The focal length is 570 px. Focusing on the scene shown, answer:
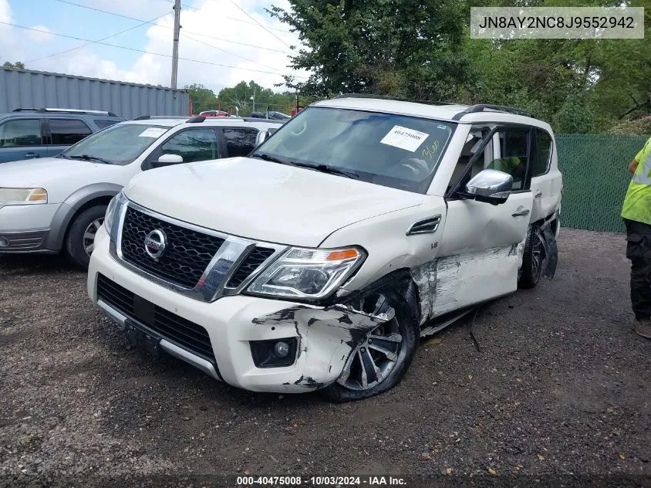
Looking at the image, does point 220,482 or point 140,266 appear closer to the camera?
point 220,482

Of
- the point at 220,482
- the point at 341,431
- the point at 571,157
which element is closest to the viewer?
the point at 220,482

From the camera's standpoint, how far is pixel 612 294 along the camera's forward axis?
617cm

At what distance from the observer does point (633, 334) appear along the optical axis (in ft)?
16.2

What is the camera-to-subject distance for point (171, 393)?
11.0ft

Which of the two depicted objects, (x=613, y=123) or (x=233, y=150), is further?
(x=613, y=123)

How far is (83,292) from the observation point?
515cm

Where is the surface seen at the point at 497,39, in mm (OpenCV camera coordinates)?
(6906, -8209, 22827)

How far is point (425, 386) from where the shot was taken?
145 inches

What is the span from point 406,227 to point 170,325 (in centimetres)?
145

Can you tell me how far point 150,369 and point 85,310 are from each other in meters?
1.34

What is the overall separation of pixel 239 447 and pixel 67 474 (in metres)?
0.80

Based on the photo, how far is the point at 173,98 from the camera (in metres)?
17.3

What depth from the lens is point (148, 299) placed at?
10.3 feet

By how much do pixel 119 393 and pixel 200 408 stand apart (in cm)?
50

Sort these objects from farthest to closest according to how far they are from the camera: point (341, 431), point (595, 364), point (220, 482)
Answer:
point (595, 364), point (341, 431), point (220, 482)

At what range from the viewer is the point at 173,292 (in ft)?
10.1

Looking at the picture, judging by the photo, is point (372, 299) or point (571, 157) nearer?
point (372, 299)

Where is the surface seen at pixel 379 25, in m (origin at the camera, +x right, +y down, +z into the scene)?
(1.27, -5.09, 13.22)

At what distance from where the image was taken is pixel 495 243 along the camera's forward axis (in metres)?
4.37

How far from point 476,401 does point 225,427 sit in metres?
1.55

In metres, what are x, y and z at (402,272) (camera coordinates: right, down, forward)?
(0.46, 0.17, 3.43)

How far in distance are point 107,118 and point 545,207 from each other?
7792 mm
